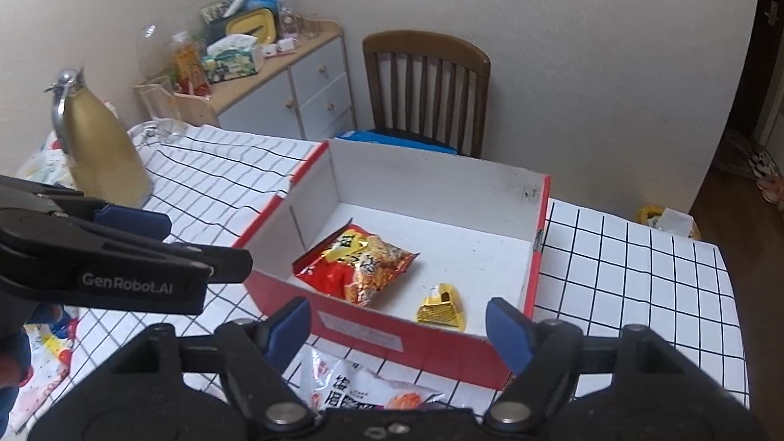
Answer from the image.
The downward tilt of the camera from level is 44°.
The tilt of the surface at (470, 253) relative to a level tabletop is 2°.
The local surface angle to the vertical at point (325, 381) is 85°.
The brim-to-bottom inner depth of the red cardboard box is 10.2 cm.
